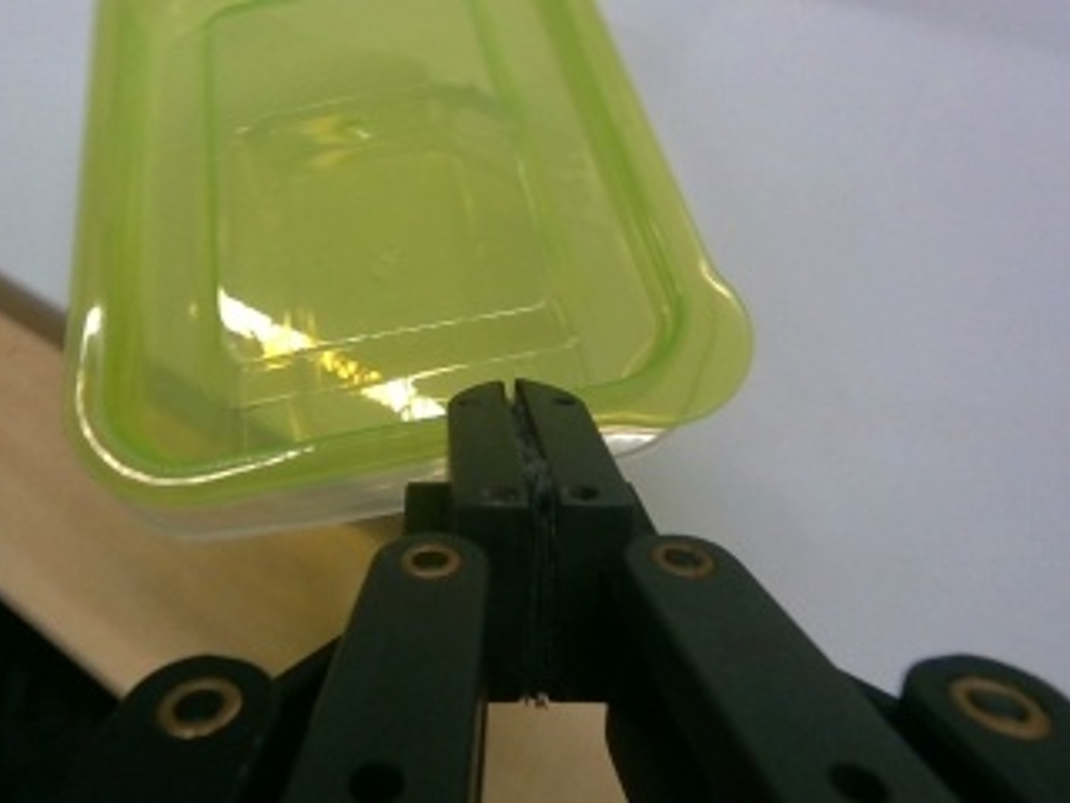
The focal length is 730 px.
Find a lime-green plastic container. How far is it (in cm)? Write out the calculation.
Position in the image: (386, 229)
Endpoints: (78, 267), (710, 267)
Span in the image = 710 − 78 = 632 px
Actual span ≈ 16.0 cm
Distance from the camera = focal length × actual span / span in the image = 730 × 16.0 / 632 = 18.5 cm
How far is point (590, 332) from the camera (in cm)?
17.8
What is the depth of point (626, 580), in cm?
7.0
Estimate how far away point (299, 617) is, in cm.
17.3
